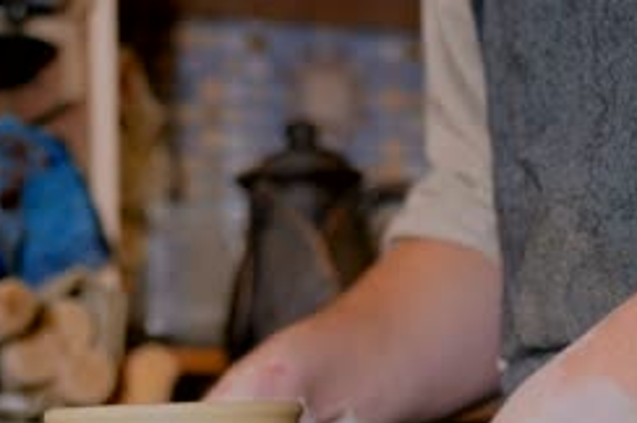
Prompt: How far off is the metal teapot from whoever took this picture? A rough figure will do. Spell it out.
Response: Two hundred forty-two centimetres.

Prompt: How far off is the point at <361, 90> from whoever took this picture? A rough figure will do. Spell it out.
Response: Two hundred seventy-eight centimetres.

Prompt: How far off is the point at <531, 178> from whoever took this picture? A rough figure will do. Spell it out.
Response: One hundred sixty centimetres.

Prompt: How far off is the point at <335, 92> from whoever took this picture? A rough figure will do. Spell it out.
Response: Two hundred seventy-five centimetres.

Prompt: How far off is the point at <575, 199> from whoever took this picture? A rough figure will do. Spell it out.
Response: One hundred fifty-two centimetres.

